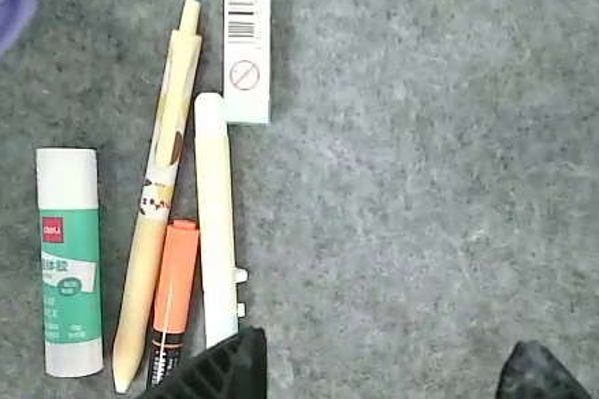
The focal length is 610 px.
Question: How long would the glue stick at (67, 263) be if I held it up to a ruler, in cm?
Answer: My estimate is 8.2 cm.

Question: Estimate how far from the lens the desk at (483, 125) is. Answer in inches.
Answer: That's 9.1 in.

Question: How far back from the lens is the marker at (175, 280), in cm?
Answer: 22.4 cm or so.

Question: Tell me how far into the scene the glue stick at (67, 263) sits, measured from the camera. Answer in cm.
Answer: About 21.7 cm from the camera.

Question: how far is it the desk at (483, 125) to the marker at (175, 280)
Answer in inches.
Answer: Approximately 5.0 in.

